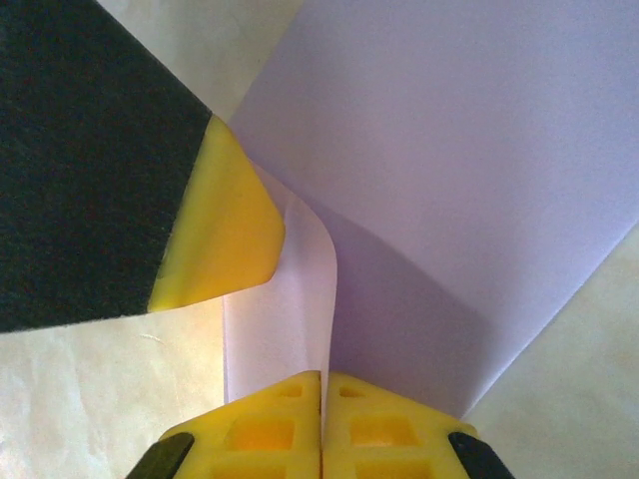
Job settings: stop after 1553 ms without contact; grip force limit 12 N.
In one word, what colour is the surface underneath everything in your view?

Cream

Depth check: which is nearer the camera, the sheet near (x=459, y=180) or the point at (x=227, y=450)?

the point at (x=227, y=450)

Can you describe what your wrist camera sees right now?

Yellow gripper fingers at the bottom of the view are closed on the edge of a pale purple sheet, which is curled over near them. At the left, a black and yellow object reaches in over the sheet. Everything is above a light, cream-coloured surface.

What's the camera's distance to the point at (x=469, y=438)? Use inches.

2.4 inches

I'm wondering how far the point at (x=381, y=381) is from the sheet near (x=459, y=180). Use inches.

1.9 inches

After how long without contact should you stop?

1553 ms

